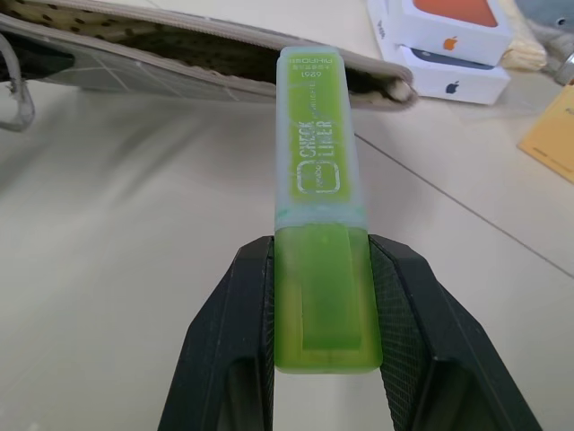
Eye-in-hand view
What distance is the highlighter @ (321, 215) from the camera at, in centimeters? Roughly 9.1 cm.
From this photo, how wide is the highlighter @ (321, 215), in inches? That'd be about 0.9 in.
